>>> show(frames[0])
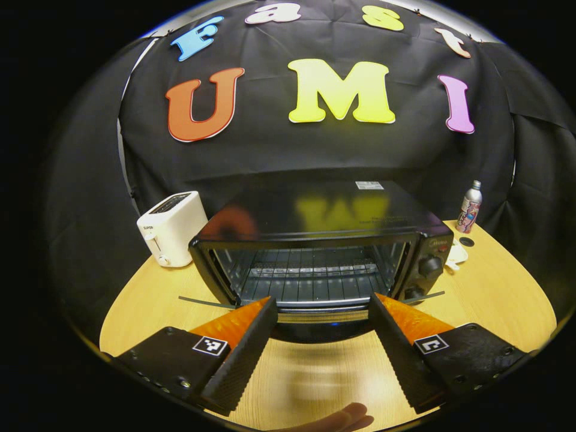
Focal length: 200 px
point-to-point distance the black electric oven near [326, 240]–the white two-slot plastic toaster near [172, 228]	36.6 cm
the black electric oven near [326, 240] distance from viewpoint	18.3 cm
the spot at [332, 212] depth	23.3 cm
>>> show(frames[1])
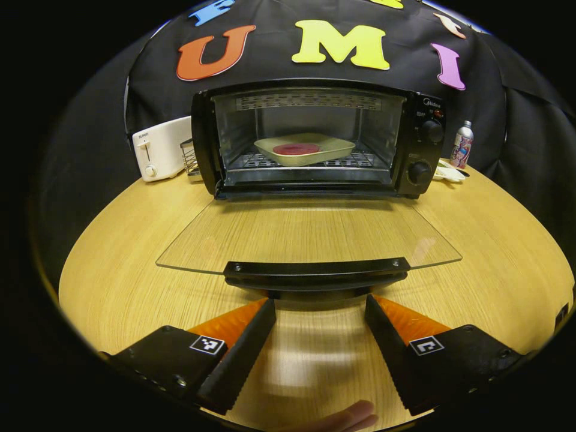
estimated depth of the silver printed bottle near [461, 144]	34.3 cm
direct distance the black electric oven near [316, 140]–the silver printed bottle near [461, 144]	44.5 cm
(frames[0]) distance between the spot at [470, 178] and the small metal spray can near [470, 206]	26.5 cm
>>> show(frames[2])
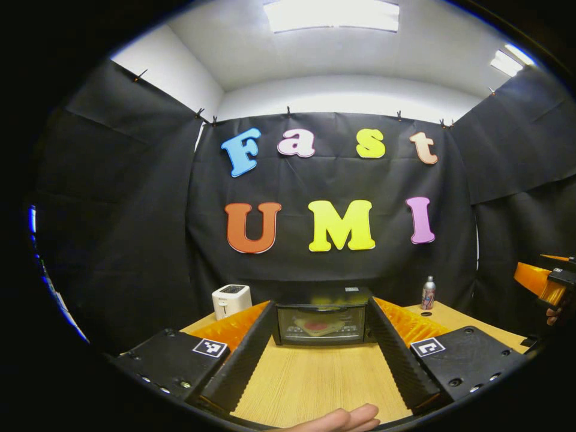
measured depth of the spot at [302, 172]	100.4 cm
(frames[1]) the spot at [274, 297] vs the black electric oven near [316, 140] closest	the spot at [274, 297]
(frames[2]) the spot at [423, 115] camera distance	94.7 cm
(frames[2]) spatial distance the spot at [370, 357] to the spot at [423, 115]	161.8 cm
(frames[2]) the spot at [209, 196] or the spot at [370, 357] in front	the spot at [370, 357]
